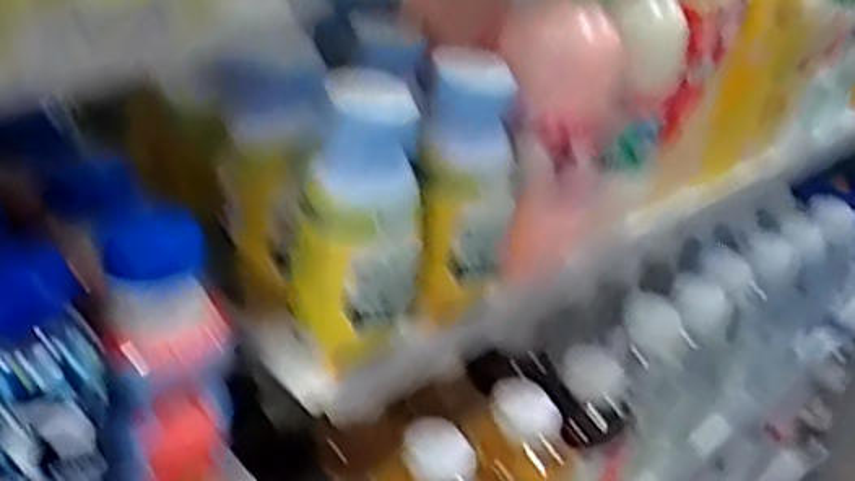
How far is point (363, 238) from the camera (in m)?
0.381
